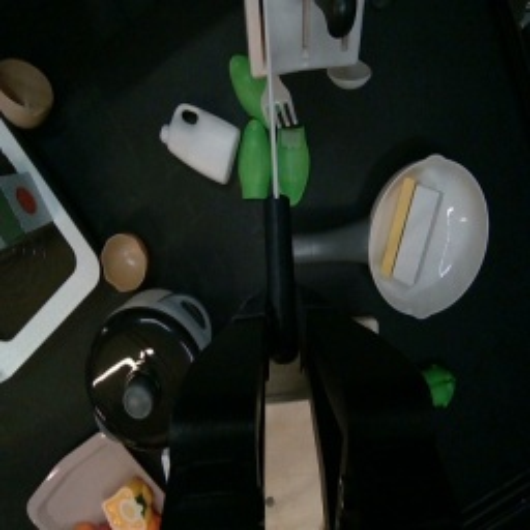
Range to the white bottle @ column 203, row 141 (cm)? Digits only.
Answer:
28.9
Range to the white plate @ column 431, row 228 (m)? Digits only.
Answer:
0.307
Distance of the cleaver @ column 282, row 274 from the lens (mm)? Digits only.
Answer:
124
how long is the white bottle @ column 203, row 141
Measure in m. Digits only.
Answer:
0.065
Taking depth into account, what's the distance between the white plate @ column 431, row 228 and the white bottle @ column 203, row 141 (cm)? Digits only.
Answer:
22.1
